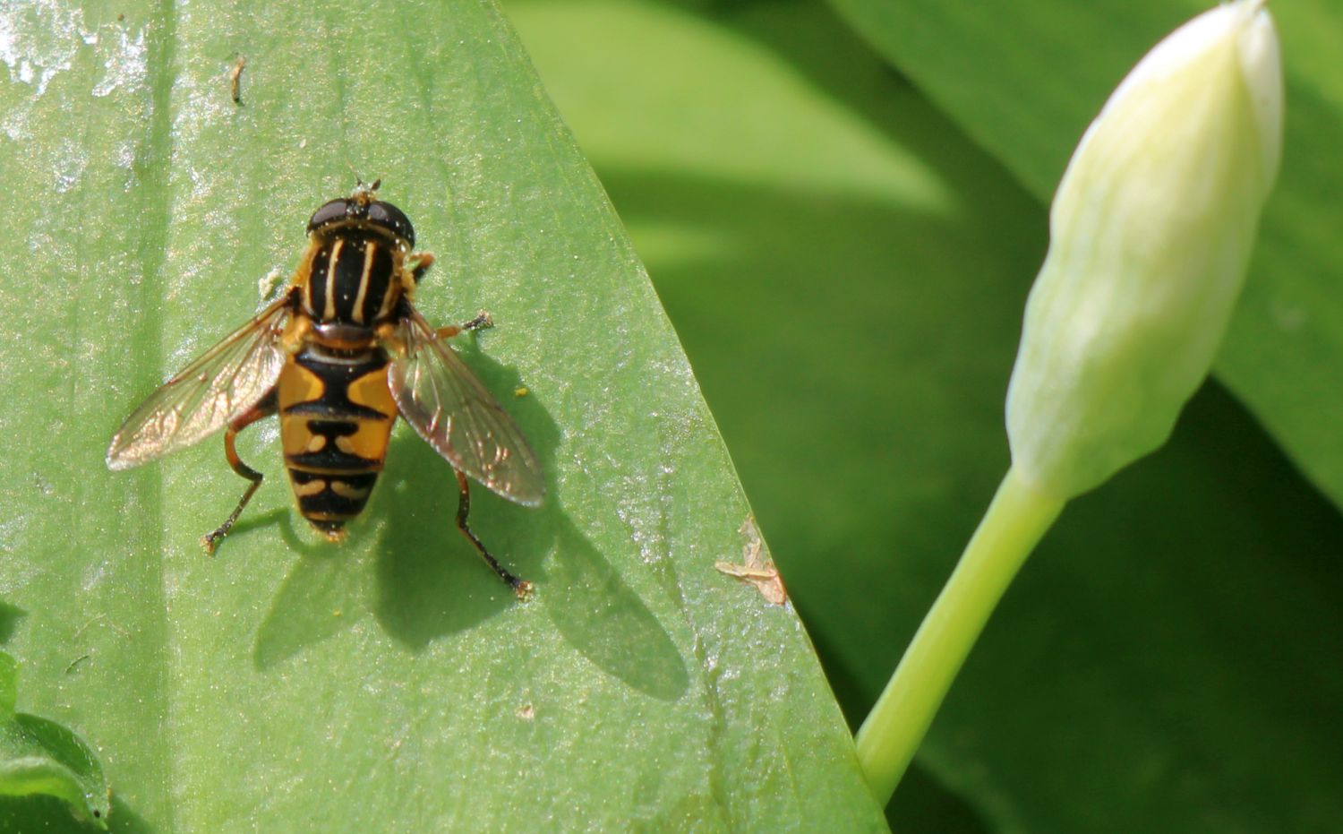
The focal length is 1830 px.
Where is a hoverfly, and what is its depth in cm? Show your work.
Position in the image: (341, 383)
Opposite edges: (164, 383), (486, 391)
Size in the image = √((486 − 164)² + (391 − 383)²) = 322 px
Actual size ≈ 1.2 cm
Distance = focal length × actual size / size in the image = 1830 × 1.2 / 322 = 6.8 cm
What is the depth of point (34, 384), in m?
0.065
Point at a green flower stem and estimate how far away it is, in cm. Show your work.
Position in the image: (951, 630)
Opposite edges: (868, 783), (1031, 487)
Size in the image = √((1031 − 868)² + (783 − 487)²) = 338 px
Actual size ≈ 1.1 cm
Distance = focal length × actual size / size in the image = 1830 × 1.1 / 338 = 6.0 cm
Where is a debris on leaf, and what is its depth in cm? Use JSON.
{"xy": [757, 567], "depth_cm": 6.2}
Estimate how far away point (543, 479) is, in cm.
6.5
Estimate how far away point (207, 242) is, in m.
0.067
